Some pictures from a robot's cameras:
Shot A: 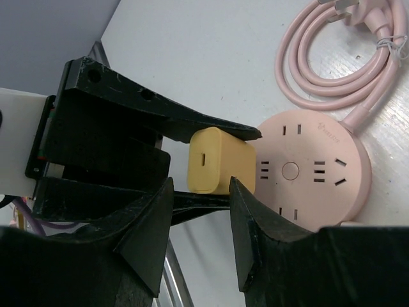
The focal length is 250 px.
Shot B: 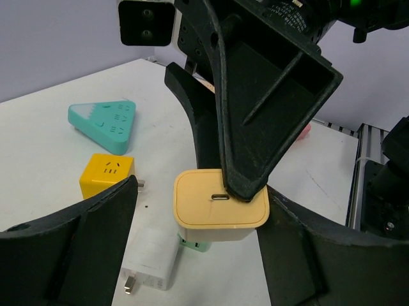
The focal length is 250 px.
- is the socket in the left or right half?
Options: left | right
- left
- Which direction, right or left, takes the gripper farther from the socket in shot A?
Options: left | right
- left
